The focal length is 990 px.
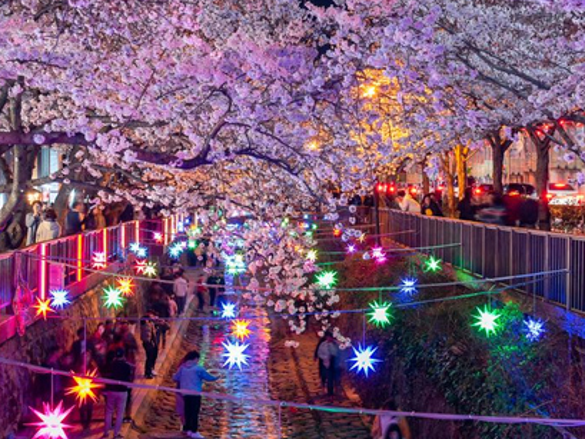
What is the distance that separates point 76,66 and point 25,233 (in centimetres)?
944

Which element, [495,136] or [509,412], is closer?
[509,412]

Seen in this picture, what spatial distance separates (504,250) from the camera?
58.2 feet

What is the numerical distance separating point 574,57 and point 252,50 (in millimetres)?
7426

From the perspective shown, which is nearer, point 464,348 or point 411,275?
point 464,348

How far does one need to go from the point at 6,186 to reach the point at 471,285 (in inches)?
344

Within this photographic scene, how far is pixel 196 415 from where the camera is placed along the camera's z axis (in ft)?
56.4

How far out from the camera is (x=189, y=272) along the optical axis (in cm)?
3632

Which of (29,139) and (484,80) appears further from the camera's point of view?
(484,80)

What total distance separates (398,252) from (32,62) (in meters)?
15.2

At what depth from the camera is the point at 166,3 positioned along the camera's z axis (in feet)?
42.7

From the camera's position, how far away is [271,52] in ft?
42.4

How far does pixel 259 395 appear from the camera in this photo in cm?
2298

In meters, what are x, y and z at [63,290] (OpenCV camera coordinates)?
(-4.05, 1.27, 17.31)

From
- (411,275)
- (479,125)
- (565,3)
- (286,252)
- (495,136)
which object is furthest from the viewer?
(495,136)

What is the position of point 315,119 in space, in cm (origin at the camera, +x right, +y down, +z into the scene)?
(33, -146, 1432)

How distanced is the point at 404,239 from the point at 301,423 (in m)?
8.92

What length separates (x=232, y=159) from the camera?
45.4ft

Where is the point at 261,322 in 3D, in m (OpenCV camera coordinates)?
(-1.07, 3.46, 33.37)

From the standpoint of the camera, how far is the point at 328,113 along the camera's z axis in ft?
45.9

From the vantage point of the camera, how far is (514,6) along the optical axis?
2304 cm

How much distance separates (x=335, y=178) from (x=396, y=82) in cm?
362

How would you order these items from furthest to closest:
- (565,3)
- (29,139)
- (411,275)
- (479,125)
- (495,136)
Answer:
(495,136)
(411,275)
(479,125)
(565,3)
(29,139)
